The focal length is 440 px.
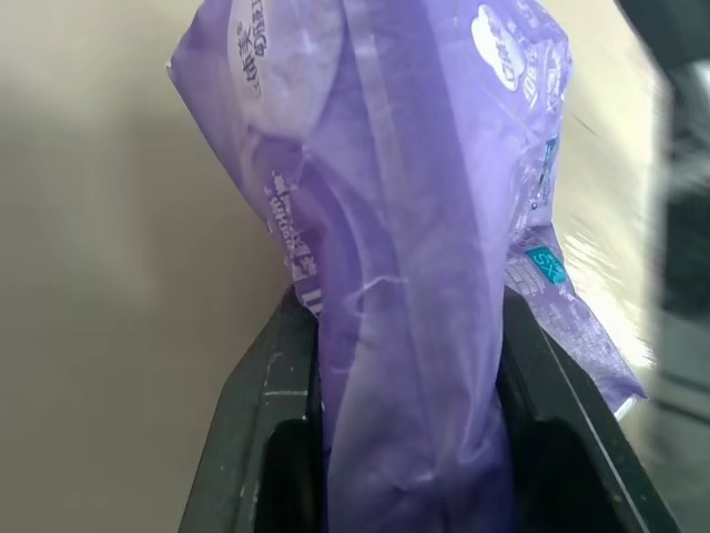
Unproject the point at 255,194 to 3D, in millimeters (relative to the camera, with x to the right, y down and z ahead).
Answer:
(-16, -12, 71)

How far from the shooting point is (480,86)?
0.063 m

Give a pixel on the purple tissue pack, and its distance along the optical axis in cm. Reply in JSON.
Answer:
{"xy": [411, 255], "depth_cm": 5.7}

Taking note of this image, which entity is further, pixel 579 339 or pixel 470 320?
pixel 579 339

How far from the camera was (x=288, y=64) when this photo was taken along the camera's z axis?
2.46 inches

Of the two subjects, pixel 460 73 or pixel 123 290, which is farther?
pixel 123 290

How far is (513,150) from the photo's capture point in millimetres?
67

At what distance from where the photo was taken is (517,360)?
63mm

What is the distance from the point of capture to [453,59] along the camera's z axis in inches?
2.36

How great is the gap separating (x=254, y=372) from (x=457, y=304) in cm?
3.0

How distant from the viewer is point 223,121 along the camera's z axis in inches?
2.90

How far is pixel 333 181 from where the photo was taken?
0.059 meters

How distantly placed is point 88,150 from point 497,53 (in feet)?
0.285

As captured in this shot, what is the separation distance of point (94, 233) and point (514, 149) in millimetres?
84

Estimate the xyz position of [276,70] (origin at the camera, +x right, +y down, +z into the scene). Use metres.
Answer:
(-0.011, -0.029, 0.064)

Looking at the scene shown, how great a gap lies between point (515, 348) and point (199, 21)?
7.6 centimetres

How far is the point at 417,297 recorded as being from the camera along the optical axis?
0.057 metres
